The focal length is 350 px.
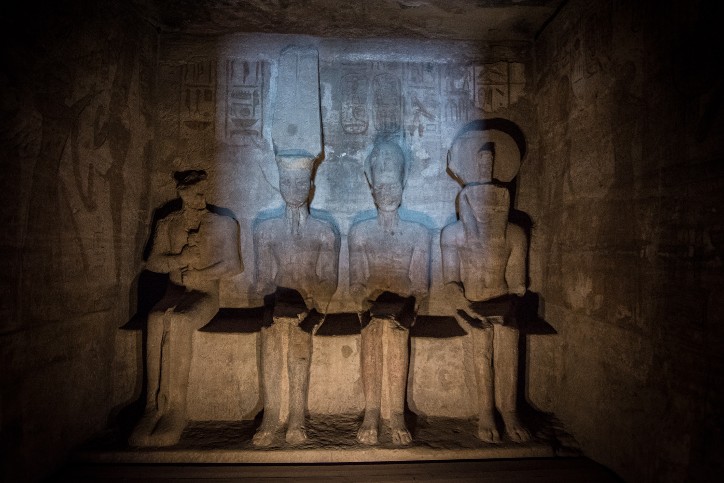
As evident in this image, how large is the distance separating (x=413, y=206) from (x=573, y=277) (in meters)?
1.82

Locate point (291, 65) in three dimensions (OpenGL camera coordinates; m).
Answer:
(-0.78, 1.96, -3.91)

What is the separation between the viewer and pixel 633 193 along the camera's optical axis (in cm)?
268

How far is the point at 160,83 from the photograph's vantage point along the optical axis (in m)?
4.15

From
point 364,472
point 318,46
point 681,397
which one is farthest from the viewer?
point 318,46

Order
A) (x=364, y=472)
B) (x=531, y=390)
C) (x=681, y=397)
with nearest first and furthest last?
(x=681, y=397) < (x=364, y=472) < (x=531, y=390)

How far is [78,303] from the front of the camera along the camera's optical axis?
3.09 meters

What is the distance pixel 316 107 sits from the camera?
3.88m

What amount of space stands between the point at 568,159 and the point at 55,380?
197 inches

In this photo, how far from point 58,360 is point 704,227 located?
4.71 metres

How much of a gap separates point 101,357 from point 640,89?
5117mm

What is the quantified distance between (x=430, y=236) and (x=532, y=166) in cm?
152

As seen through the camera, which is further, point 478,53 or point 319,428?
point 478,53

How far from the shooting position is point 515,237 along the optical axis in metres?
3.67

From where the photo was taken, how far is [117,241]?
3.58m

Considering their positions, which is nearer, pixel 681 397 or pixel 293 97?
pixel 681 397

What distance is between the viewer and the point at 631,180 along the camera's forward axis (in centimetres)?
271

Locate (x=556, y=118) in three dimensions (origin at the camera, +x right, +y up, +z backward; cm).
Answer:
(210, 132, -379)

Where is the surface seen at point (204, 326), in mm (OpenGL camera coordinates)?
(-1554, -838, -3479)

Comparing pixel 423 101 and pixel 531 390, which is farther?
pixel 423 101

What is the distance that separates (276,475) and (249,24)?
15.0 ft

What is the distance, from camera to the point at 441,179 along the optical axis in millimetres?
4234

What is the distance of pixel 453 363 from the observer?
3.43 metres
